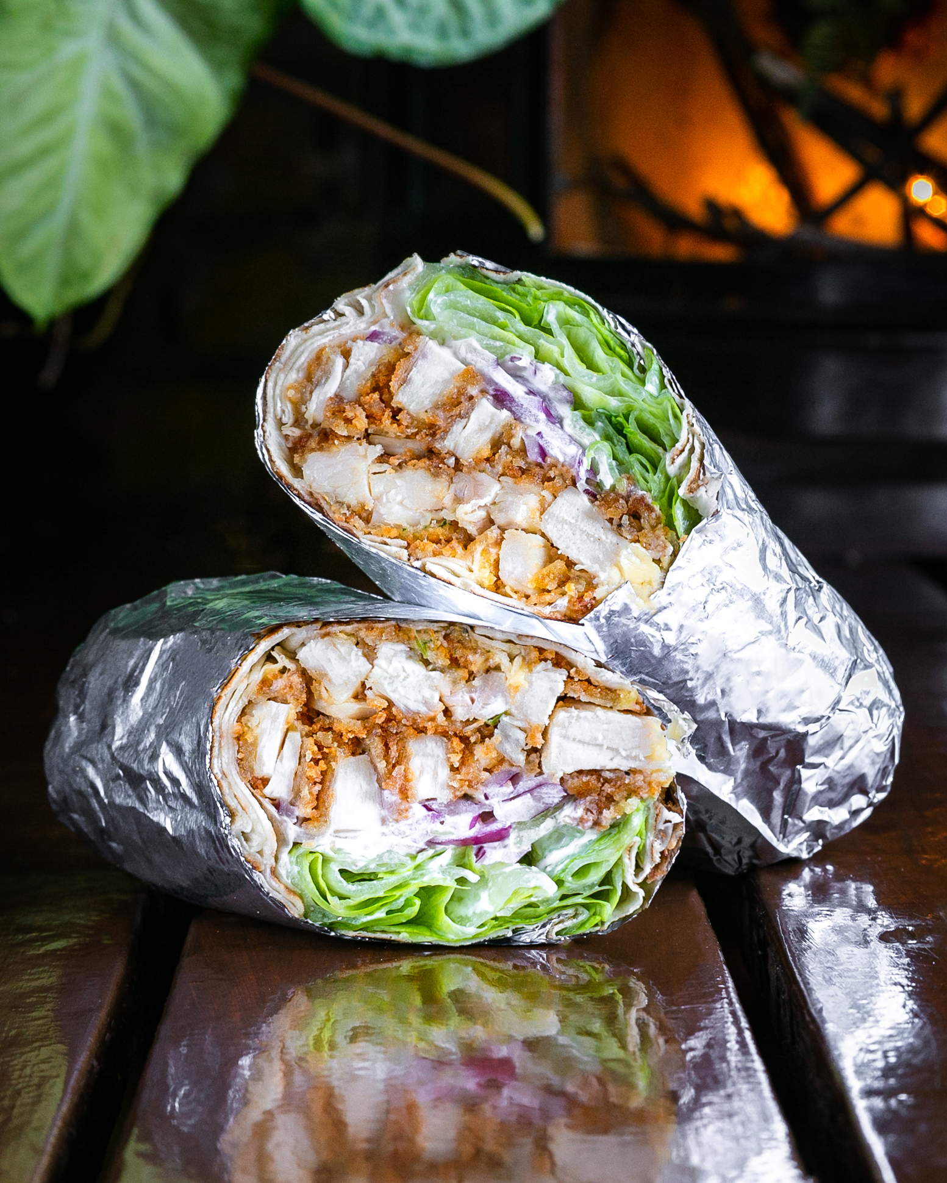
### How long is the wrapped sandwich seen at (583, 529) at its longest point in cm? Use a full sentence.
Along its longest axis, the wrapped sandwich seen at (583, 529) measures 15.2 cm.

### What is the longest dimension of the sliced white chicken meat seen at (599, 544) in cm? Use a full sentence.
A ruler laid along the sliced white chicken meat seen at (599, 544) would read about 2.7 cm.

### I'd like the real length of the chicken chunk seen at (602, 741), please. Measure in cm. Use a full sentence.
The estimated length of the chicken chunk seen at (602, 741) is 2.5 cm.

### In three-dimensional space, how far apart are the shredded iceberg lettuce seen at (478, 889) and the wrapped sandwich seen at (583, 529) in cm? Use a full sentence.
Measured point to point, the shredded iceberg lettuce seen at (478, 889) and the wrapped sandwich seen at (583, 529) are 7.9 cm apart.

